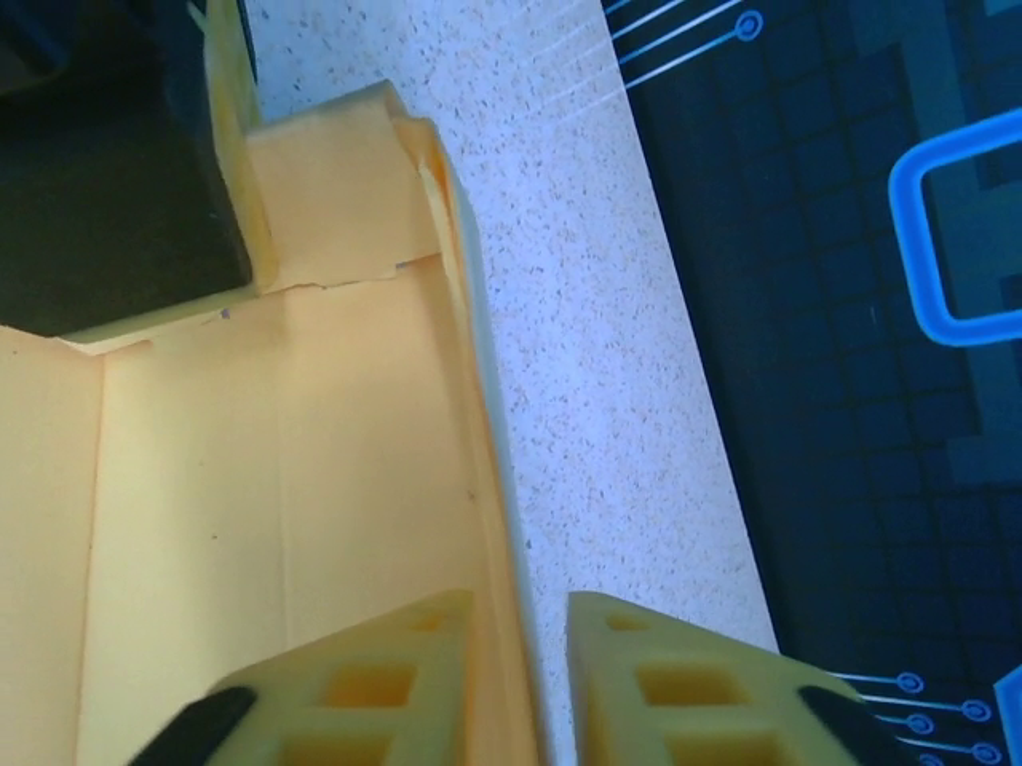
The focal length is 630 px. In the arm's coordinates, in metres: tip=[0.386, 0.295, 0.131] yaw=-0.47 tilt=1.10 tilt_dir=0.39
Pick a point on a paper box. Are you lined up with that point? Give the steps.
Paper box: at (288, 479)
Spot straight below the gripper: (311, 610)
Offset right in the image ≈ -0.003 m
Offset up in the image ≈ 0.026 m
Image right, in the arm's axes = (cos(yaw), sin(yaw)) = (cos(-0.47), sin(-0.47)) = (0.892, -0.453)
Image up, in the arm's axes = (-sin(yaw), cos(yaw)) = (0.453, 0.892)
Move = offset right · image right + offset up · image up = -0.003 · (0.892, -0.453) + 0.026 · (0.453, 0.892) = (0.009, 0.025) m
Goal = tip + move = (0.386, 0.295) + (0.009, 0.025) = (0.395, 0.320) m
Length of the move = √(0.009² + 0.025²) = 0.027 m
Lined up (within 0.02 m)? 0.027 ≥ 0.02, so no
